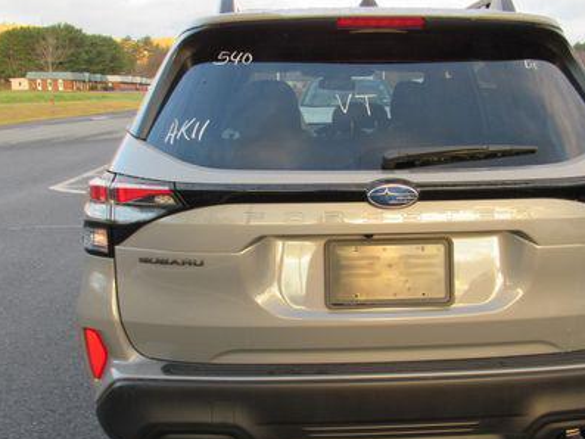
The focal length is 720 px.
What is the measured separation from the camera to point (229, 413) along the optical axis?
214cm

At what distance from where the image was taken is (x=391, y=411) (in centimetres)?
211

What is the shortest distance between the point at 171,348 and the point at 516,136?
4.12 feet

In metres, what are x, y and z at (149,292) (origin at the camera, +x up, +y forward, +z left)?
(-0.22, 2.21, 0.43)

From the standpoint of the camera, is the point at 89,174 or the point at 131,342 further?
the point at 89,174

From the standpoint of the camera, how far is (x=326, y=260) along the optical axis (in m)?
2.13

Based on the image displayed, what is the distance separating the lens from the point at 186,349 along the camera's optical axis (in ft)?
7.20

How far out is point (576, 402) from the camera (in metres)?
2.12

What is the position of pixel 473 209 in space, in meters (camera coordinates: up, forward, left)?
(0.03, 2.10, -0.54)

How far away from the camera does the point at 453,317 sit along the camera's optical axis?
2.13m

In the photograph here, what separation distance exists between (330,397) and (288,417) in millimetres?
142

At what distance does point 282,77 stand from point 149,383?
105 centimetres

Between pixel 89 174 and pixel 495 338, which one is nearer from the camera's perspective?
pixel 495 338

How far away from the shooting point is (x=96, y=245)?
229 cm

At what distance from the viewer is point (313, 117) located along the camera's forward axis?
228 centimetres

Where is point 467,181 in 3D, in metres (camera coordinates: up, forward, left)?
(0.11, 2.09, -0.52)

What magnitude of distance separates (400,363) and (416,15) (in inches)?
44.3

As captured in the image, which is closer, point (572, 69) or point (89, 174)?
point (572, 69)

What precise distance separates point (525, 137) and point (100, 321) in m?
1.45

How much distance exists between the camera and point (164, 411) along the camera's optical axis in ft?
7.16

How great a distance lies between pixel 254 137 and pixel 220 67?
1.12ft
